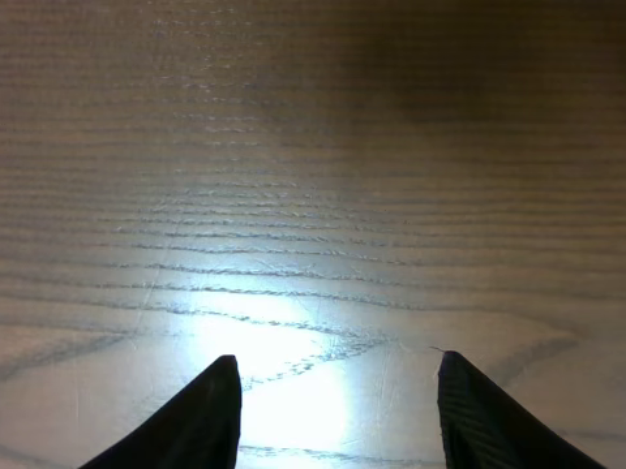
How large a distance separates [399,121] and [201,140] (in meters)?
0.077

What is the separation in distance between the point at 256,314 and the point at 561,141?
0.470ft

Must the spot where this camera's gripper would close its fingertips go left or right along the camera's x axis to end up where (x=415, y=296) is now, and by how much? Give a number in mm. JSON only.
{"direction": "right", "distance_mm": 39}

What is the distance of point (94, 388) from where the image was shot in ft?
0.634

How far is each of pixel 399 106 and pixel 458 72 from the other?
25 millimetres

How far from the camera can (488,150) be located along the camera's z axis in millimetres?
163

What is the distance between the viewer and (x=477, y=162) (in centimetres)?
16.4

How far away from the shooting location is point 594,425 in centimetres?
19.0

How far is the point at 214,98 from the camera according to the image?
0.162 meters

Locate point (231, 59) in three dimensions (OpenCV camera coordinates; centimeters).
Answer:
(-3.0, -6.5, 15.9)

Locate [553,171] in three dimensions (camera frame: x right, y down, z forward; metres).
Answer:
(0.097, -0.025, 0.164)

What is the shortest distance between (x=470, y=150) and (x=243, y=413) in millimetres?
151

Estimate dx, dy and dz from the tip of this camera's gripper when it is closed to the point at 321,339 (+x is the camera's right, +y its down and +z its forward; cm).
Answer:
(-0.1, 1.1, 8.9)

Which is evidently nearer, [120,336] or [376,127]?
[376,127]

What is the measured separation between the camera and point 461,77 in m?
0.157

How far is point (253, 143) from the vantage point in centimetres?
16.6

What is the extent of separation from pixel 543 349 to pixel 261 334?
12.5cm

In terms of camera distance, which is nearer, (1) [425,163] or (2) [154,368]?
(1) [425,163]

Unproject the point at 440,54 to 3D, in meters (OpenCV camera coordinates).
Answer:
(0.048, -0.068, 0.156)

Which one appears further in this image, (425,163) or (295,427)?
(295,427)

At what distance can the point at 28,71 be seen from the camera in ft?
0.534

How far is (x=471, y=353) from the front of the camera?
0.184 metres

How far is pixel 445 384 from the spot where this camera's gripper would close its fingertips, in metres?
0.024

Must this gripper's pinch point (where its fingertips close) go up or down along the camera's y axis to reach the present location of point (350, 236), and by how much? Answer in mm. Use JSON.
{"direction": "up", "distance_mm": 34}

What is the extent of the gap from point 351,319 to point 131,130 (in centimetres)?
11.7
